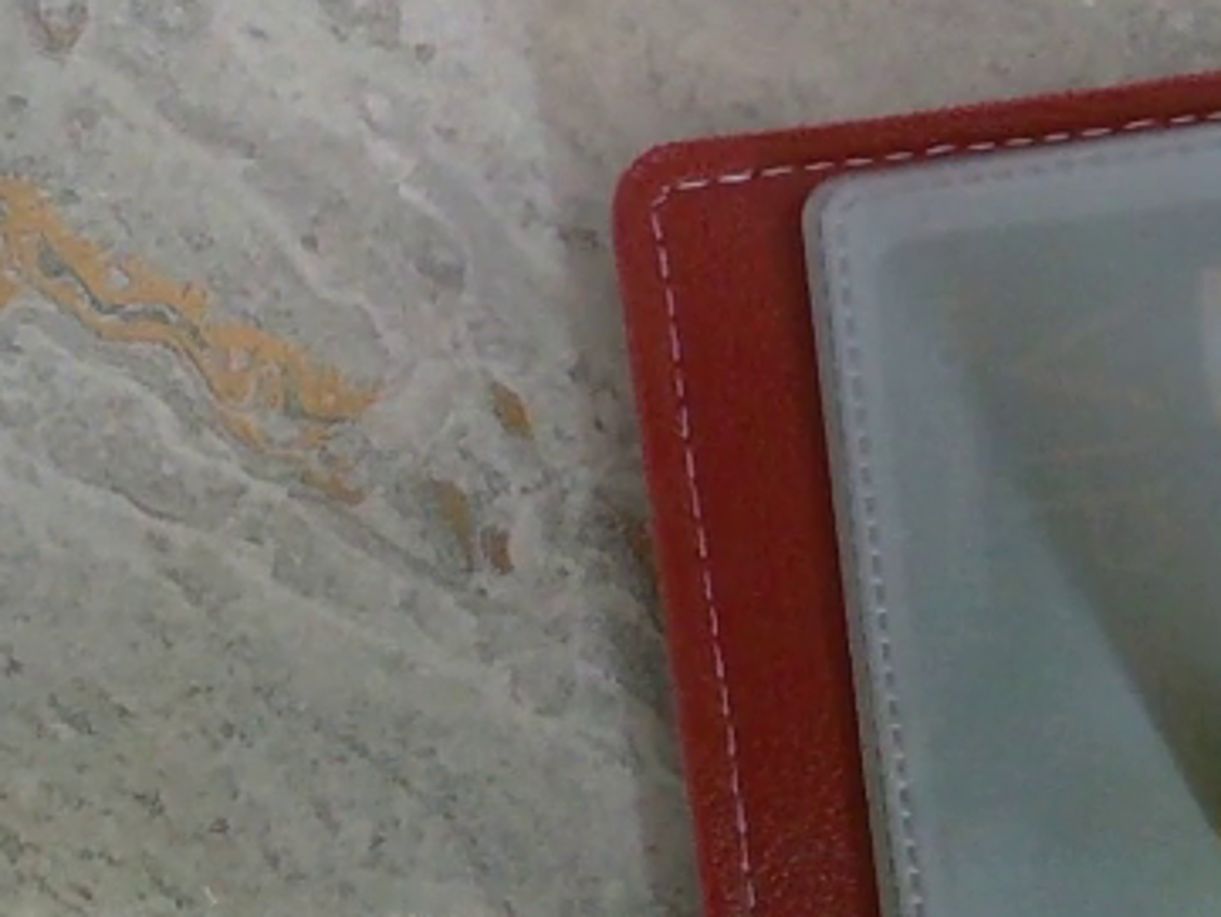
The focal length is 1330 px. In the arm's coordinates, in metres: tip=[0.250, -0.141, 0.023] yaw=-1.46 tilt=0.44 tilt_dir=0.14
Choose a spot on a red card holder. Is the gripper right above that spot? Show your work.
Red card holder: pixel (711, 211)
Where the gripper would land: (571, 725)
Offset right in the image ≈ 0.010 m
Offset up in the image ≈ 0.040 m
Image right, in the arm's axes = (cos(yaw), sin(yaw)) = (cos(-1.46), sin(-1.46)) = (0.111, -0.994)
Image up, in the arm's axes = (-sin(yaw), cos(yaw)) = (0.994, 0.111)
Move = offset right * image right + offset up * image up = 0.010 * (0.111, -0.994) + 0.040 * (0.994, 0.111) = (0.041, -0.006) m
Target = tip + move = (0.250, -0.141) + (0.041, -0.006) = (0.291, -0.147) m
Length of the move = sqrt(0.041^2 + (-0.006)^2) = 0.041 m
Lined up (within 0.02 m)? 0.041 >= 0.02, so no
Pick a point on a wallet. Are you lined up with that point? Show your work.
Wallet: pixel (1205, 380)
Where the gripper would land: (571, 725)
Offset right in the image ≈ 0.046 m
Offset up in the image ≈ 0.027 m
Image right, in the arm's axes = (cos(yaw), sin(yaw)) = (cos(-1.46), sin(-1.46)) = (0.111, -0.994)
Image up, in the arm's axes = (-sin(yaw), cos(yaw)) = (0.994, 0.111)
Move = offset right * image right + offset up * image up = 0.046 * (0.111, -0.994) + 0.027 * (0.994, 0.111) = (0.032, -0.043) m
Target = tip + move = (0.250, -0.141) + (0.032, -0.043) = (0.282, -0.184) m
Length of the move = sqrt(0.032^2 + (-0.043)^2) = 0.054 m
Lined up (within 0.02 m)? 0.054 >= 0.02, so no
